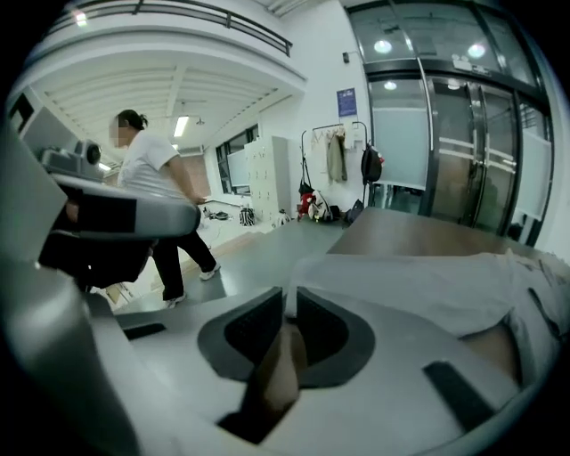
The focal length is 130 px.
### At what distance from the camera does the sleeve seen at x=401, y=290 appear?
The camera is 0.16 metres from the sleeve seen at x=401, y=290.

### Taking the spot at pixel x=321, y=178 as the reference, how far behind it is the spot at pixel x=244, y=177 in depth?
Approximately 2.29 metres.

### Tell me the distance between the camera and the spot at pixel x=317, y=172.
Its depth is about 2.19 metres.

